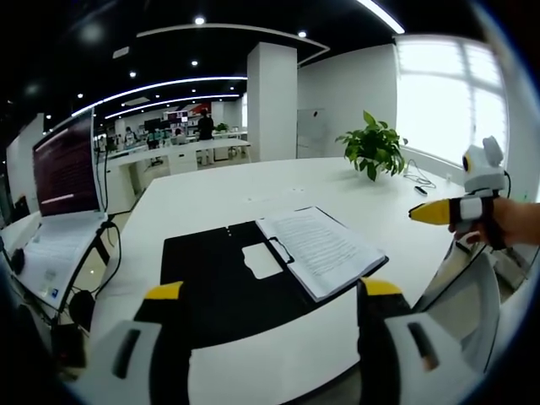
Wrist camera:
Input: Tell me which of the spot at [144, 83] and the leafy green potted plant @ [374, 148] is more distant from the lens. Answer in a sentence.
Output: Of the spot at [144, 83] and the leafy green potted plant @ [374, 148], the one sitting further away is the spot at [144, 83].
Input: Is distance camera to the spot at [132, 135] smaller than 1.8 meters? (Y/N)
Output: N
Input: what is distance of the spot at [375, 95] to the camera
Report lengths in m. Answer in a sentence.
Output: The z-distance from the camera to the spot at [375, 95] is 2.04 meters.
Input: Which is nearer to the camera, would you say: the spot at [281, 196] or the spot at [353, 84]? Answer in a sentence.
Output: Comparing how far the spot at [281, 196] and the spot at [353, 84] are from the camera, the nearer is the spot at [281, 196].
